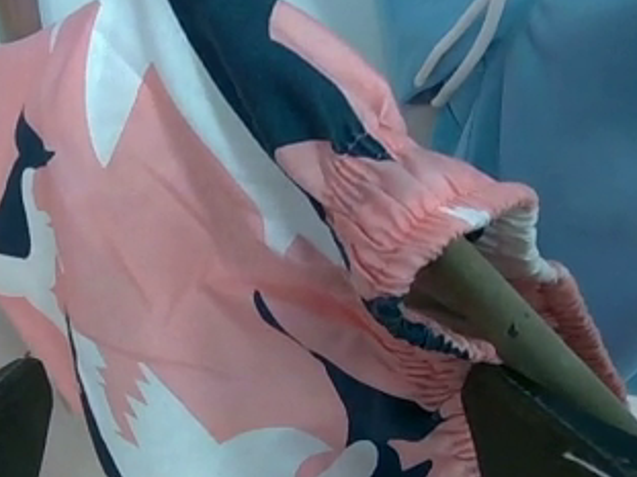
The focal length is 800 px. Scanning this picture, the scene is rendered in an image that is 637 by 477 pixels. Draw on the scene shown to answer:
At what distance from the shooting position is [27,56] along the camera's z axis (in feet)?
0.65

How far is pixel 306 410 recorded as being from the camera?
0.18 meters

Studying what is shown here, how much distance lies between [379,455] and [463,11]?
0.30 meters

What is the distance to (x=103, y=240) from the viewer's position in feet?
0.61

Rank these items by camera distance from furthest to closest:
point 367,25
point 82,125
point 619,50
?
point 367,25, point 619,50, point 82,125

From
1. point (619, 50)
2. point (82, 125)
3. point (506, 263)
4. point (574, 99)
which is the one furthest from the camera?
point (574, 99)

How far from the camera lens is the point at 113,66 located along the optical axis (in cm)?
16.8

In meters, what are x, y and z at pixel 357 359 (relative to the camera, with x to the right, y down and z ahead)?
(0.008, 0.025, 0.167)

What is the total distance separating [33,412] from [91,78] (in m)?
0.07

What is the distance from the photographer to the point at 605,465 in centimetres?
9.7

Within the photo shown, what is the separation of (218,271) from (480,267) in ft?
0.21

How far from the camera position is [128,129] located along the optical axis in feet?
0.56

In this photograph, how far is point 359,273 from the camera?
0.446 ft

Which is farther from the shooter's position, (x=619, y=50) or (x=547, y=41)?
(x=547, y=41)

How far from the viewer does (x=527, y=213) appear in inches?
5.75

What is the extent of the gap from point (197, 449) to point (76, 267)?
0.05m

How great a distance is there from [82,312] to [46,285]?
0.69 inches

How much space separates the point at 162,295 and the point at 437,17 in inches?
12.10

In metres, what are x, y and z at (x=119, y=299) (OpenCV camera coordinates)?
(-0.048, 0.015, 0.188)

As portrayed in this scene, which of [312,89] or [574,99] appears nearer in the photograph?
[312,89]

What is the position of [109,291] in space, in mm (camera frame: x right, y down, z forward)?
(-50, 13, 189)

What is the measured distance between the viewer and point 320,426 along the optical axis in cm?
18.0
